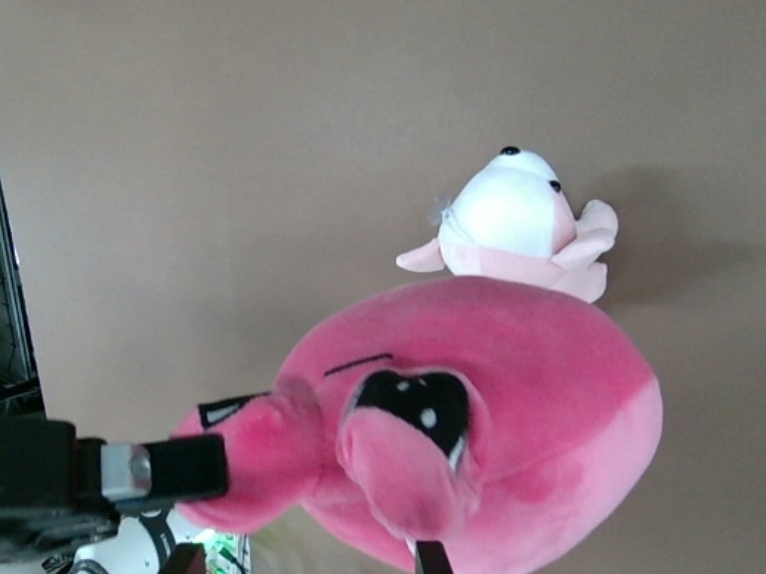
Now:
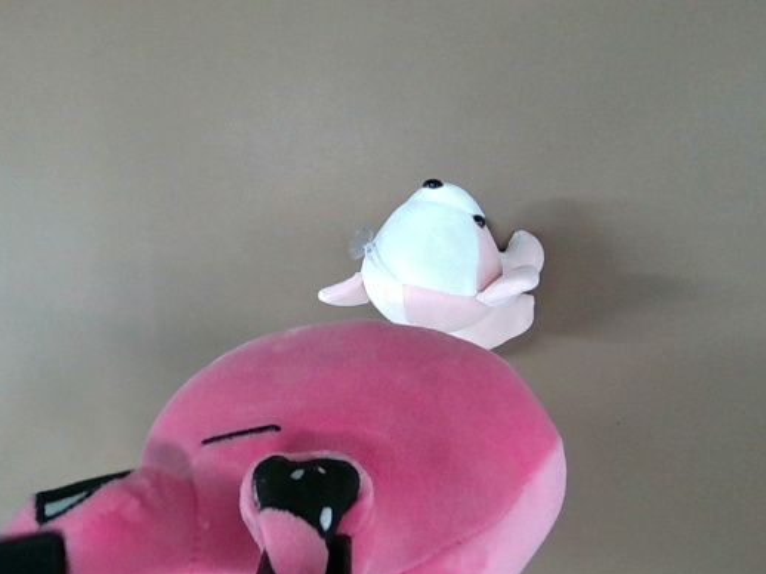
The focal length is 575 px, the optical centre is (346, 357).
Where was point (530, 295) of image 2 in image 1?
[603, 262]
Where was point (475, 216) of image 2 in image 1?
[551, 181]
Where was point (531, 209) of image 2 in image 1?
[605, 178]
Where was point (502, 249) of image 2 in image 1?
[576, 216]
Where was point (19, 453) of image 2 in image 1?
[103, 423]
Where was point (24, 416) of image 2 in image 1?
[108, 388]
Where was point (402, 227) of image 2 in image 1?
[480, 192]
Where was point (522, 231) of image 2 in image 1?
[596, 200]
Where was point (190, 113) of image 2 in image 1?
[270, 96]
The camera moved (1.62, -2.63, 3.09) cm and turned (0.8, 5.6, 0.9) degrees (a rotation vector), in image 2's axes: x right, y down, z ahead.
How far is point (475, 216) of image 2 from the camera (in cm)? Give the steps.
Match in image 1: (551, 181)
Lens distortion: small
Corrected for the turn = (551, 181) rotated by (-0.8, -5.6, -0.9) degrees = (486, 192)
Shift in y = 192 - 216 = -24 px
Pixels from centre = 192 - 357 = -165 px
Depth = (focal length × move down - pixels from centre × move ahead) / shift = (575 × (-2.63) - (-165) × 3.09) / (-24) = (-1512.25 - (-509.85)) / (-24) = -1002.4 / (-24) = 41.8 cm
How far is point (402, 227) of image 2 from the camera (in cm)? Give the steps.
Match in image 1: (480, 192)
Lens distortion: small
Corrected for the turn = (480, 192) rotated by (-0.8, -5.6, -0.9) degrees = (419, 202)
Shift in y = 202 - 227 = -25 px
Pixels from centre = 202 - 357 = -155 px
Depth = (focal length × move down - pixels from centre × move ahead) / shift = (575 × (-2.63) - (-155) × 3.09) / (-25) = (-1512.25 - (-478.95)) / (-25) = -1033.3 / (-25) = 41.3 cm
